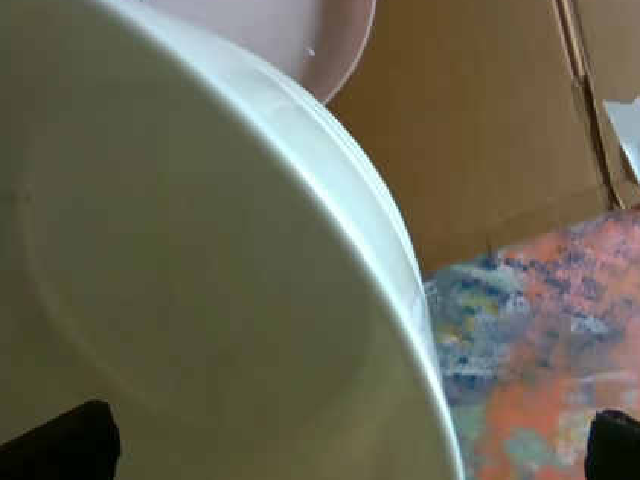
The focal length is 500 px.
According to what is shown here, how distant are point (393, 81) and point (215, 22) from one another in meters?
0.479

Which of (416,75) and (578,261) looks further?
(578,261)

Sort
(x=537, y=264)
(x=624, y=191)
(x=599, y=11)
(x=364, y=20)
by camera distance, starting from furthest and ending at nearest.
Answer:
1. (x=537, y=264)
2. (x=624, y=191)
3. (x=599, y=11)
4. (x=364, y=20)

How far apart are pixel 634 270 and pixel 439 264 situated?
12.69 inches

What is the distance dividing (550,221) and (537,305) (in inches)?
6.04

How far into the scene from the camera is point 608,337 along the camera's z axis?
829 millimetres

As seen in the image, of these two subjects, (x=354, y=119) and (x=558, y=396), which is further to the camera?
(x=558, y=396)

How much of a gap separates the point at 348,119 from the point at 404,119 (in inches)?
3.38

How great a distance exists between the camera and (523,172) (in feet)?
2.462

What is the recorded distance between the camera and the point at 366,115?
0.756m

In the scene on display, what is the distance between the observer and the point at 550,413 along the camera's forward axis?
2.944 feet

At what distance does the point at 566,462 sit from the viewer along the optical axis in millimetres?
927

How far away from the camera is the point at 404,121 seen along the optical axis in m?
0.751

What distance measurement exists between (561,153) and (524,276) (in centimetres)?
21.2

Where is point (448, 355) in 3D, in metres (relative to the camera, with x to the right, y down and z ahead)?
(0.236, 0.212, 0.886)

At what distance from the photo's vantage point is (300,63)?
1.017 ft

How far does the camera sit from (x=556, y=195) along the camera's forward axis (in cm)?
75.4

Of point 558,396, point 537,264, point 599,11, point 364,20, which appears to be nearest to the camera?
point 364,20

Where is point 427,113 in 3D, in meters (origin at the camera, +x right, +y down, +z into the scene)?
(0.163, -0.190, 0.742)

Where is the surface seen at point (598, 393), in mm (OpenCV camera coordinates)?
(514, 285, 870)

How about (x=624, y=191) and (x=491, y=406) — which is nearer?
(x=624, y=191)

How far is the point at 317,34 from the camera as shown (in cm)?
30.5

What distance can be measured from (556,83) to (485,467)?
73.0cm
